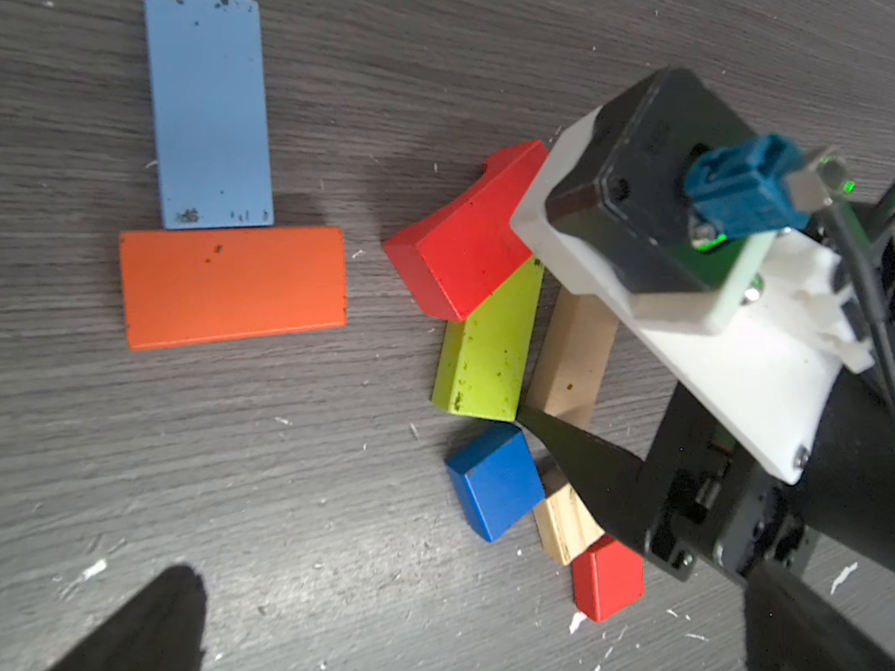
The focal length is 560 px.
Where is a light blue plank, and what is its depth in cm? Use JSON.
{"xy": [206, 47], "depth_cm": 15.4}
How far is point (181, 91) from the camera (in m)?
0.15
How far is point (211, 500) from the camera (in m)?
0.17
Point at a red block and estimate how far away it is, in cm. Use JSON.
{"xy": [455, 255], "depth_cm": 18.0}
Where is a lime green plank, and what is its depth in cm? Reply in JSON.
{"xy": [477, 370], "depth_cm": 20.2}
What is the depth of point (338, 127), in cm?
18.8
